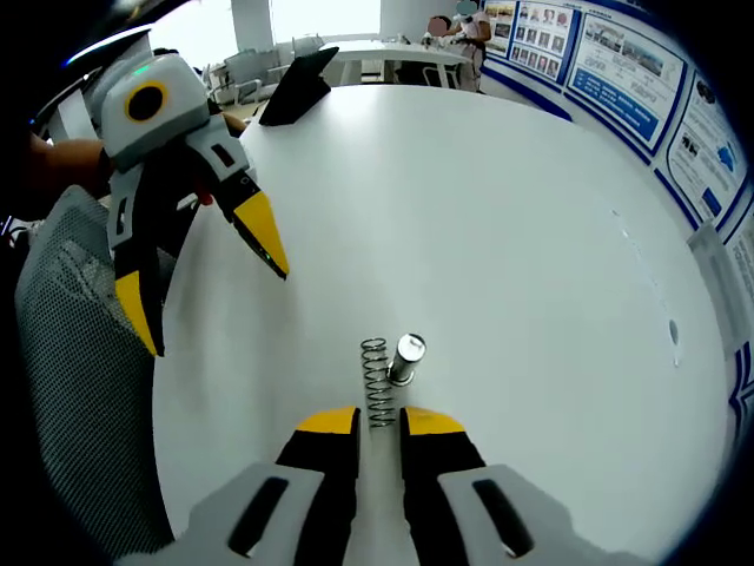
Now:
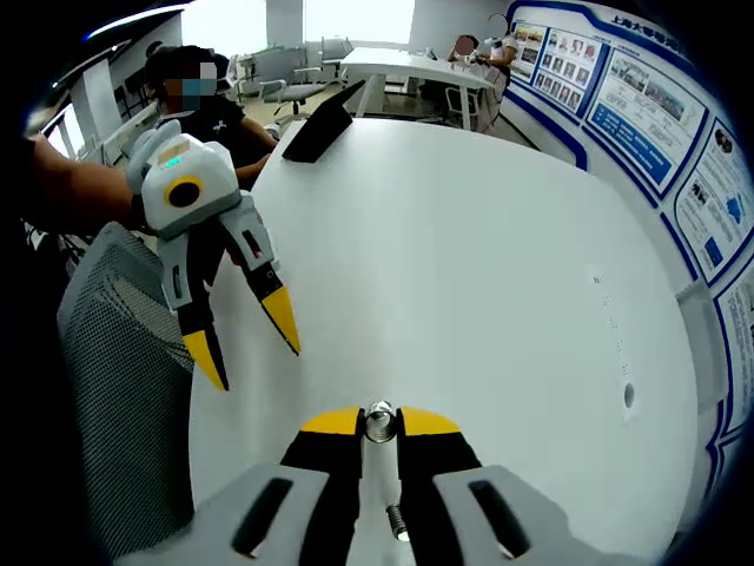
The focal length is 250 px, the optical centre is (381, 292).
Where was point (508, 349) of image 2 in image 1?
[548, 279]
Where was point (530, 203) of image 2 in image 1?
[530, 144]
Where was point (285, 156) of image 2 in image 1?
[263, 122]
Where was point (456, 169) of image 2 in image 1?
[446, 116]
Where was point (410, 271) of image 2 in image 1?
[414, 201]
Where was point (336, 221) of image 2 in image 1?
[321, 164]
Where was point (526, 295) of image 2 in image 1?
[550, 223]
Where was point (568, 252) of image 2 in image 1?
[579, 188]
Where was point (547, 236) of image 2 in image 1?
[554, 172]
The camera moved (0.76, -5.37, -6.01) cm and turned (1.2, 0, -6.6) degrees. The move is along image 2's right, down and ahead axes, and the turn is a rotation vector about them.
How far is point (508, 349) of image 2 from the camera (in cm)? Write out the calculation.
In image 1: (548, 279)
Lens distortion: too large to triangulate
Depth ≈ 24.6 cm
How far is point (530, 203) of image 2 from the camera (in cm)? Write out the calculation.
In image 1: (530, 144)
Lens distortion: too large to triangulate
Depth ≈ 39.2 cm
